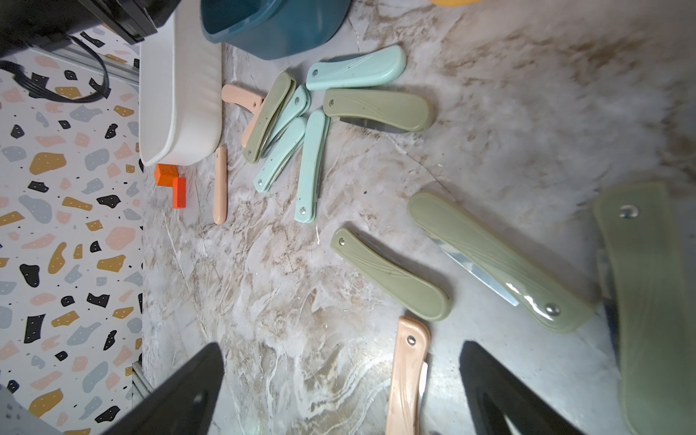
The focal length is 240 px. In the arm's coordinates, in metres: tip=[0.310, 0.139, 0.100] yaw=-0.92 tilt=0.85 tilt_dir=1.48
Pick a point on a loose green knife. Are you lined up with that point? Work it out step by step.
Loose green knife: at (391, 280)
Where the gripper would land, going straight down: (422, 310)
Error right in the image: about -0.021 m
Error up in the image: about 0.015 m
Image right, in the arm's axes = (cos(yaw), sin(yaw)) = (cos(-0.92), sin(-0.92)) = (0.606, -0.796)
Image up, in the arm's axes = (-sin(yaw), cos(yaw)) = (0.796, 0.606)
Move = error right * image right + error up * image up = -0.021 * (0.606, -0.796) + 0.015 * (0.796, 0.606) = (-0.001, 0.026) m
New position = tip + move = (0.310, 0.139) + (-0.001, 0.026) = (0.309, 0.165) m
Distance to move = sqrt((-0.001)^2 + 0.026^2) = 0.026 m
Lined up (within 0.02 m)? 0.026 >= 0.02, so no
